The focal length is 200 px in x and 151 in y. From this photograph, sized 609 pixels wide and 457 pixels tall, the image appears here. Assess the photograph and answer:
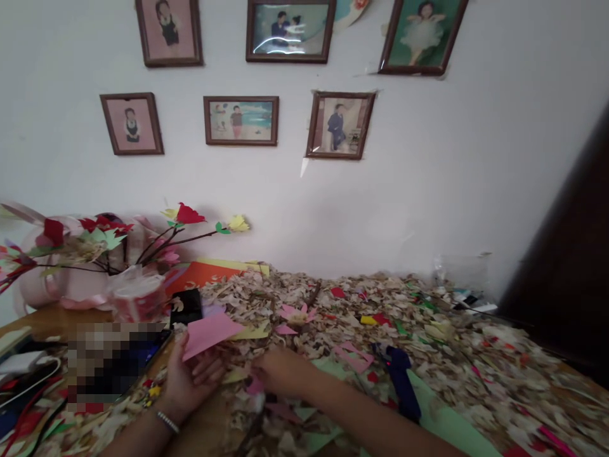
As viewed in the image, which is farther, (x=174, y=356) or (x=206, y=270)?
(x=206, y=270)

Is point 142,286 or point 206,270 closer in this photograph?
point 142,286

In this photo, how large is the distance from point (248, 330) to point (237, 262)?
0.941 ft

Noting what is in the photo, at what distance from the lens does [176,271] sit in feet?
2.04

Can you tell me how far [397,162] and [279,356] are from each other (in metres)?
0.66

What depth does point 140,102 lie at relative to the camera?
18.74 inches

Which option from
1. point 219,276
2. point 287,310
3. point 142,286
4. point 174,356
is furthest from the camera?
point 219,276

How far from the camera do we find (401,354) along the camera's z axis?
35.3 cm

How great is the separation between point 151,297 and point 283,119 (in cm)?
66.1

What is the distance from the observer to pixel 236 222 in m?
0.58

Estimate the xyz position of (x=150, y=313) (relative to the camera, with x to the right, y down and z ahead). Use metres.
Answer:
(-0.350, 0.257, 0.413)

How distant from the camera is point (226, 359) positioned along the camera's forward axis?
1.190 feet

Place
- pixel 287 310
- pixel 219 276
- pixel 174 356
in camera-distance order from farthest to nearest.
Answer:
pixel 219 276, pixel 287 310, pixel 174 356

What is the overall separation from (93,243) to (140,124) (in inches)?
17.72

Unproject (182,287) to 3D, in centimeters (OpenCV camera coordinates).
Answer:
(-37.7, 23.9, 57.0)

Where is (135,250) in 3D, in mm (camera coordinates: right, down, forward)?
(-454, 79, 481)

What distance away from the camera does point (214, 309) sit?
47.9cm

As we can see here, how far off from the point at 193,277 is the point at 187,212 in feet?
1.00

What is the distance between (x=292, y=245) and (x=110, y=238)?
48.4 cm

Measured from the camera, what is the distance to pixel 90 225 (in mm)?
373

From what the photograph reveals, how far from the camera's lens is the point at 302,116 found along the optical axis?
1.748 feet

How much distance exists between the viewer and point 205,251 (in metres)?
0.66
